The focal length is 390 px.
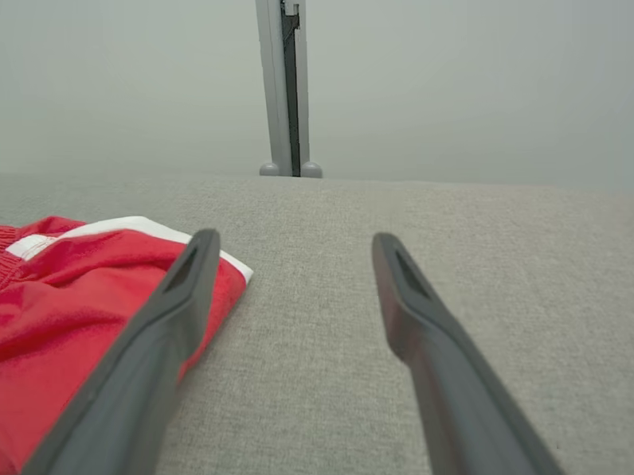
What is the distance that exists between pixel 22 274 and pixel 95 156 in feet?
2.004

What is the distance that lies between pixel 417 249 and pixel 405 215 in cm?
5.3

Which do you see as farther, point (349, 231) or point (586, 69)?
point (586, 69)

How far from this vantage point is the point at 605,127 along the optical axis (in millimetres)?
603

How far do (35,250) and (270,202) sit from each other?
0.188 metres

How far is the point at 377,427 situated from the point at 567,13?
23.98 inches

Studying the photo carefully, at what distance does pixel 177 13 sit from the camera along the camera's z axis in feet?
1.874

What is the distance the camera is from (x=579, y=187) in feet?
2.179

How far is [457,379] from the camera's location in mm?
68

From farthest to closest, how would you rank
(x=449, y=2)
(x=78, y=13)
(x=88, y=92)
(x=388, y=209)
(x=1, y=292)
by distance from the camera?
(x=88, y=92) > (x=78, y=13) > (x=449, y=2) > (x=388, y=209) > (x=1, y=292)

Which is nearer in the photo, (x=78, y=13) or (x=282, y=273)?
(x=282, y=273)

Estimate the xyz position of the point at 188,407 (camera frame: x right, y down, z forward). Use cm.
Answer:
(-6.3, 8.3, 19.0)

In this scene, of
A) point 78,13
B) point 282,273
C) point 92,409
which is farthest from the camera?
point 78,13

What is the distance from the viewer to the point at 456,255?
11.15 inches

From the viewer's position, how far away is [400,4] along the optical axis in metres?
0.542

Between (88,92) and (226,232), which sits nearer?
(226,232)

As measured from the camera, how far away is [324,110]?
64.6 centimetres

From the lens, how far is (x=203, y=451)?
174mm

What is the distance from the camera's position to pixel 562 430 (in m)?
0.181

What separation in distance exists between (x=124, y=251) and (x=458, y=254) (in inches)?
8.68

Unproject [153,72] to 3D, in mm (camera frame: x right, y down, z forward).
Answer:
(-273, -276, 626)

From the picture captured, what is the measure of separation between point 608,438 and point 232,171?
65.0 cm

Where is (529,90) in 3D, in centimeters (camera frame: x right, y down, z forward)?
(32.0, -22.3, 58.7)
